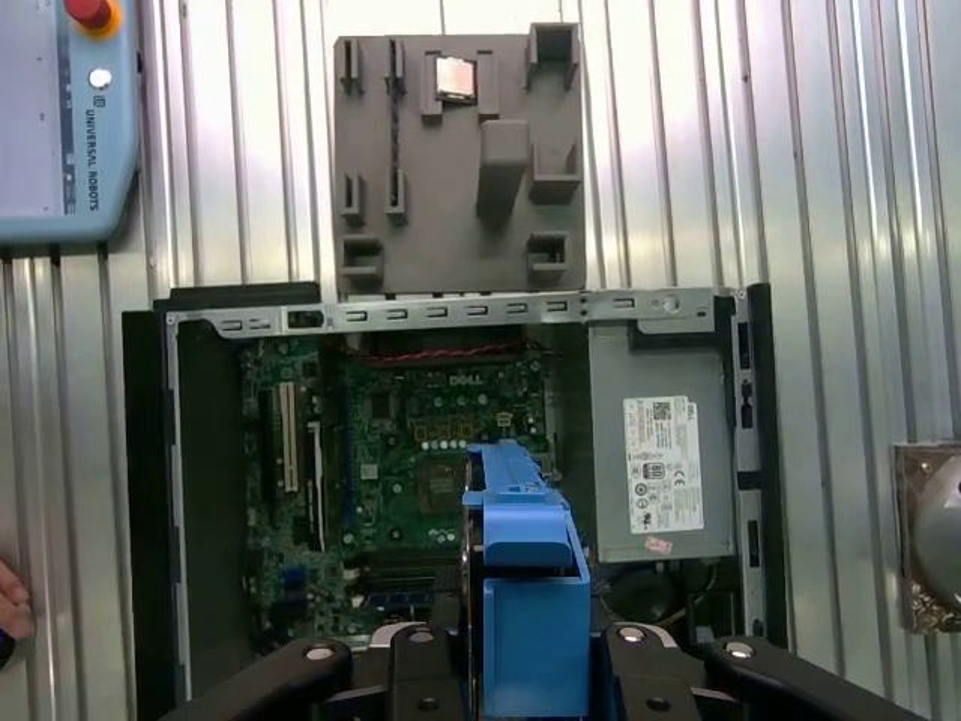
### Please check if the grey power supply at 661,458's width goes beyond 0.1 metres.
nope

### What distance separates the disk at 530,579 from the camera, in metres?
Roughly 0.120 metres.

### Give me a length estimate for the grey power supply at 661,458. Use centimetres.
I make the grey power supply at 661,458 about 11.9 centimetres.

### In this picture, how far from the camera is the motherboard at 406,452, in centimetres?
It's roughly 47.9 centimetres from the lens.

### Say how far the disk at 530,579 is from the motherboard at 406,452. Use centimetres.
Just about 36.6 centimetres.

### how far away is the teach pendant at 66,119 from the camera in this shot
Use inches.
It's roughly 18.4 inches from the lens.

